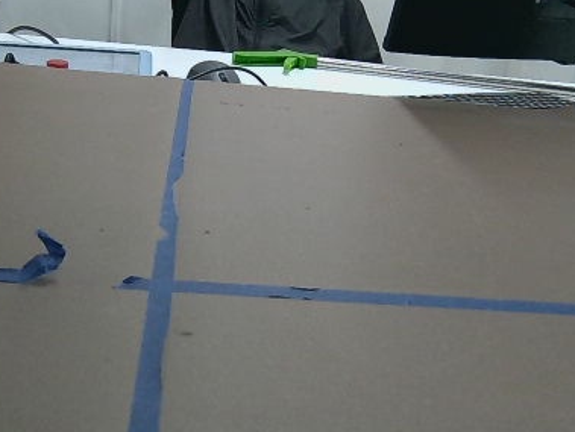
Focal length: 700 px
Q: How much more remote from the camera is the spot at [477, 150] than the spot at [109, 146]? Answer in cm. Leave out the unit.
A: 9.5
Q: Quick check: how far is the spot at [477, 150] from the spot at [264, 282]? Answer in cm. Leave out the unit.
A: 30.3
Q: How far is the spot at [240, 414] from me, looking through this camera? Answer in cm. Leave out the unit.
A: 24.7
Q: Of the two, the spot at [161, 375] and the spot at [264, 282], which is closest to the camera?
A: spot at [161, 375]
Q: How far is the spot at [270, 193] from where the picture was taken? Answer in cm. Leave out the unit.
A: 43.8
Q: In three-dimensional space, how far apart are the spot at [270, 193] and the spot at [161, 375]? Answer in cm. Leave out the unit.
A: 19.5
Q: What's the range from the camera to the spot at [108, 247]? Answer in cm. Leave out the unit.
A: 34.6
